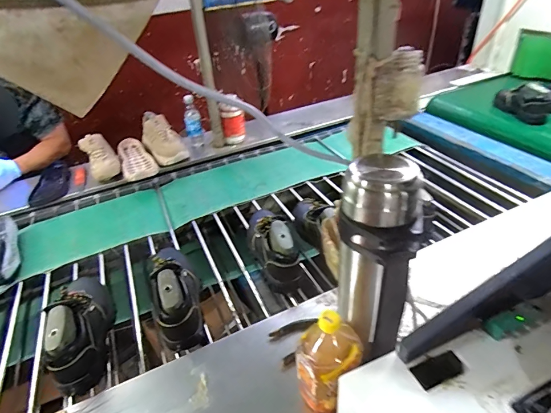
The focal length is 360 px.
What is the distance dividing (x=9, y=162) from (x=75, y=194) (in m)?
0.435

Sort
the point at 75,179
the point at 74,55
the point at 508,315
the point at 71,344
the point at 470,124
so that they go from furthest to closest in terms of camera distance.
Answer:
the point at 470,124, the point at 75,179, the point at 71,344, the point at 508,315, the point at 74,55

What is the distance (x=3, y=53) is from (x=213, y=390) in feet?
2.002

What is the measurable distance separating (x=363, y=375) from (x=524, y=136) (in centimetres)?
168.9

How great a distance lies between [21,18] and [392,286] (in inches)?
19.94

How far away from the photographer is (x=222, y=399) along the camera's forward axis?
65.5 centimetres

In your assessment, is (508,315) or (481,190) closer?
(508,315)

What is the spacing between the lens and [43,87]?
32.2cm

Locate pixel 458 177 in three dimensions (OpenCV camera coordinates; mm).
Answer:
(743, -119, 1445)

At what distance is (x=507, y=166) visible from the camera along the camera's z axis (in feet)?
4.360

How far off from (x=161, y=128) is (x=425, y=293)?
1.228 meters

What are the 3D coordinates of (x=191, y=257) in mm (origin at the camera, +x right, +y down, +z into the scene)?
(-374, 227, 1586)

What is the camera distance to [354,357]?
1.783ft

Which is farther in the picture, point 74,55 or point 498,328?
point 498,328

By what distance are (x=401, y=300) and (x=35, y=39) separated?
0.522 meters

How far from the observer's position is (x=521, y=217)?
3.276 feet

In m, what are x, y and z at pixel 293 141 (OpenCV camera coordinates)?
(0.087, -0.312, 1.718)

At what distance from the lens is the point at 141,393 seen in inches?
26.62

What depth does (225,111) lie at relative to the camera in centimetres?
150.9

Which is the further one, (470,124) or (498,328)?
(470,124)

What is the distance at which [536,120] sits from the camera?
1631mm

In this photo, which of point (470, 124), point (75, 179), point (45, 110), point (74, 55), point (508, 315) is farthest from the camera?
point (470, 124)

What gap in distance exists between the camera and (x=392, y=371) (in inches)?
20.20
